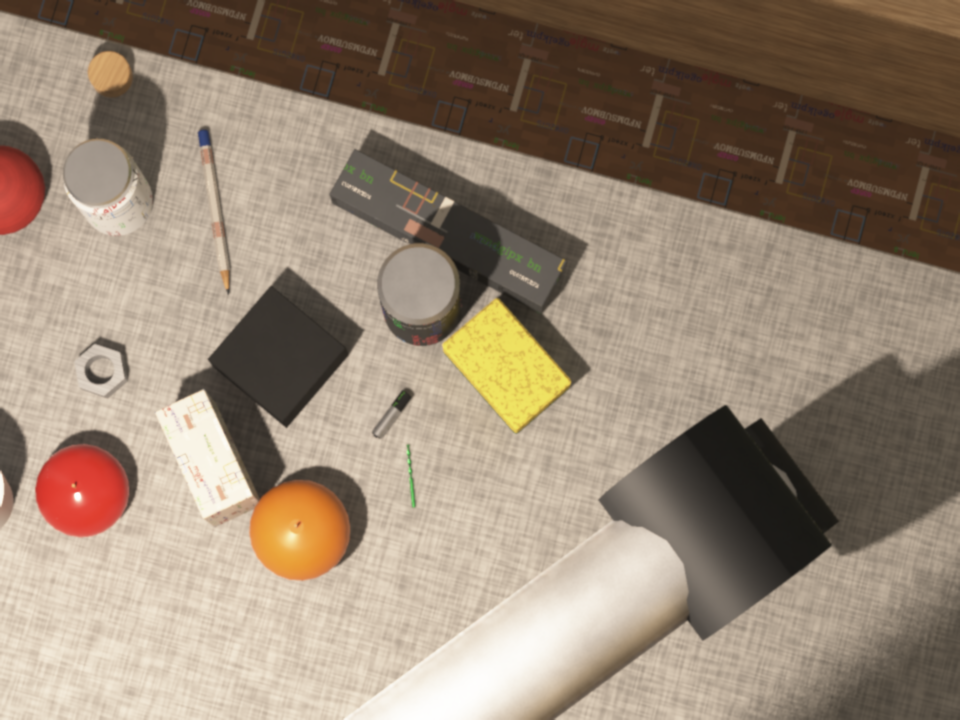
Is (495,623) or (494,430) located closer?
(495,623)

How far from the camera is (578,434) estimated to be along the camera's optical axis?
2139 millimetres

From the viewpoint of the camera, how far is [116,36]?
120.30 inches

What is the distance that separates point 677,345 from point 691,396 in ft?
0.15

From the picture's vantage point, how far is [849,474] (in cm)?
213.3

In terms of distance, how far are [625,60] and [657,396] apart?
986 millimetres

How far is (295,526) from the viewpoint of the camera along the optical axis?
2.04 meters

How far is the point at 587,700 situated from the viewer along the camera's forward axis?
2107 millimetres

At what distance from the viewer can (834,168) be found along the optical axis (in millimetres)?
3030

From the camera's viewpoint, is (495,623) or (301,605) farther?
(301,605)

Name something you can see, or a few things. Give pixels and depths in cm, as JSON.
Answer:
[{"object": "box", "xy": [448, 230], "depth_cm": 212.3}, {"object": "can", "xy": [419, 294], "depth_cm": 203.2}]

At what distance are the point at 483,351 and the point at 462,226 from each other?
106 mm

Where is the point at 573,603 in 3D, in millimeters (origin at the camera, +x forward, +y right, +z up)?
(1428, 52, -136)

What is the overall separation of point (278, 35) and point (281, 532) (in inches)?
44.65

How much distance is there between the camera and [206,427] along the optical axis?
205.0 centimetres

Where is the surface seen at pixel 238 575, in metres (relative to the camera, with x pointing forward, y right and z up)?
(2.123, -0.200, -0.179)

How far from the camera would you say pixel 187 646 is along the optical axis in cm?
211.5
